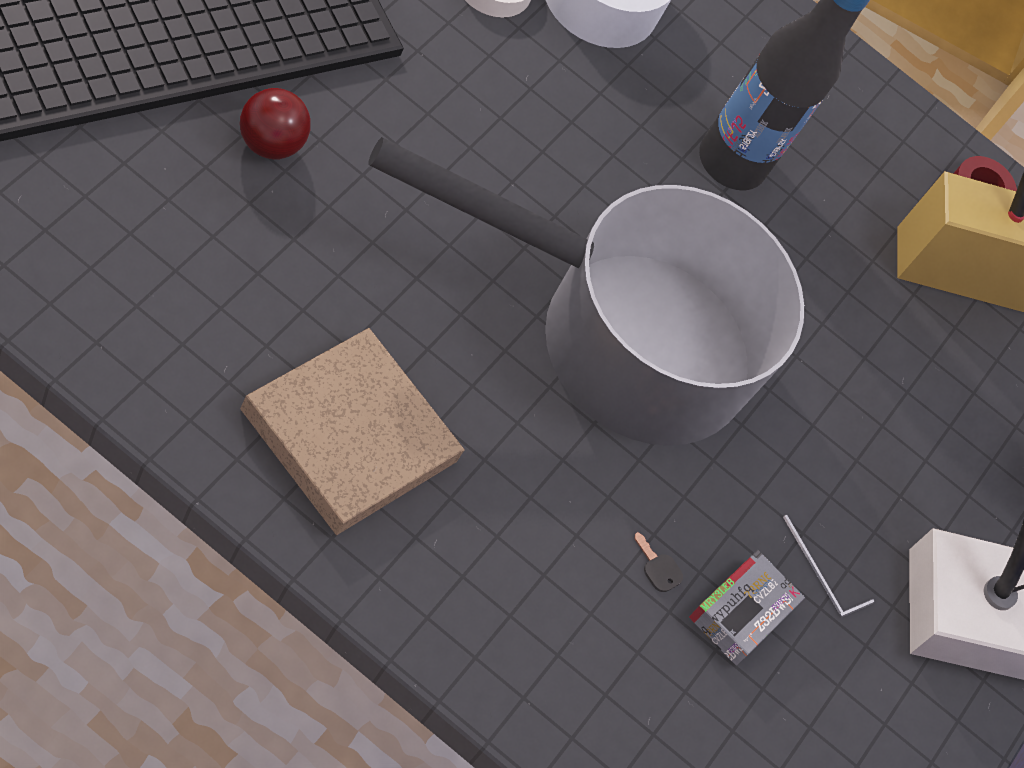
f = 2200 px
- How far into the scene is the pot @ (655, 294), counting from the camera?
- 5.5ft
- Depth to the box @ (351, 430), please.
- 5.0ft
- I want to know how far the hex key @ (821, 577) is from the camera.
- 5.3ft
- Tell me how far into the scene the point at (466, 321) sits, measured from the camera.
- 5.3ft
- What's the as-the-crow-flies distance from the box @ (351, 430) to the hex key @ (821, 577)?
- 1.2ft
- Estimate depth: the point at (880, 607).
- 5.3ft
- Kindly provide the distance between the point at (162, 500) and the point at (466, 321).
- 0.9ft
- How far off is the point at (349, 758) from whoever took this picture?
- 7.3ft
